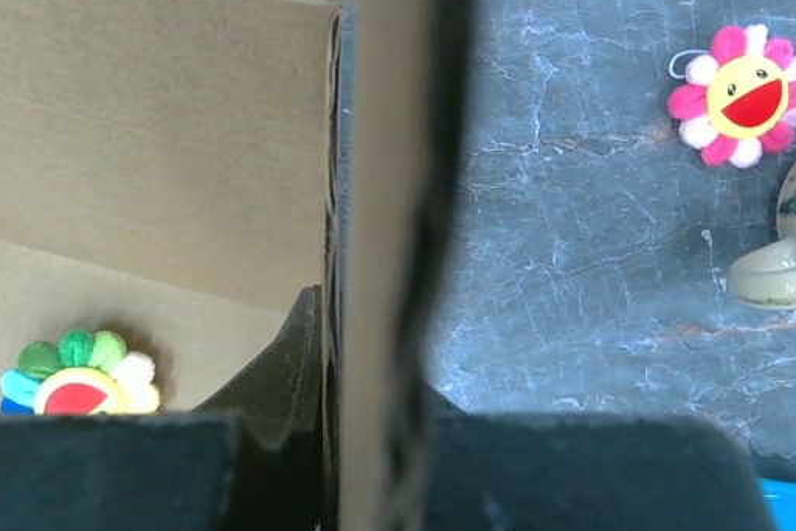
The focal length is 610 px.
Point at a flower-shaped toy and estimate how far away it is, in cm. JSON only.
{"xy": [739, 107], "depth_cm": 28.8}
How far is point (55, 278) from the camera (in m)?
0.301
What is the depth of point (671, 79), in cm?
30.9
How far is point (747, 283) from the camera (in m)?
0.249
